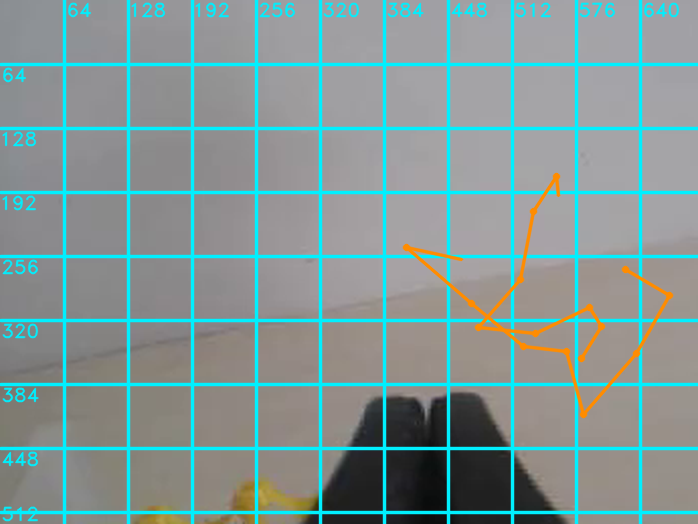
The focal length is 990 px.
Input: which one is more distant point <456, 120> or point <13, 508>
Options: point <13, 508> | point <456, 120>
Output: point <456, 120>
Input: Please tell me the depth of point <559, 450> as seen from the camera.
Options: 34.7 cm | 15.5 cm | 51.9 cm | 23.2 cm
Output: 51.9 cm
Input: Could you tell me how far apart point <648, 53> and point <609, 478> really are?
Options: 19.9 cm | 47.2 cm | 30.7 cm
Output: 30.7 cm
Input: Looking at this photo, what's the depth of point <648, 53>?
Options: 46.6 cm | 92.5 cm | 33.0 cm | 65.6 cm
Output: 65.6 cm
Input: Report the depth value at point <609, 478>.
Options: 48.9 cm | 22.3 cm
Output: 48.9 cm
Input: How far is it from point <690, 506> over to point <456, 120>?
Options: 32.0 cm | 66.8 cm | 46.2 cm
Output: 32.0 cm
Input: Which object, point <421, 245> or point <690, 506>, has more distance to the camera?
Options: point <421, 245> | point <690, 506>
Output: point <421, 245>
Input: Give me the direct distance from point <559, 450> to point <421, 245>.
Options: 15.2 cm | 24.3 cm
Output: 24.3 cm
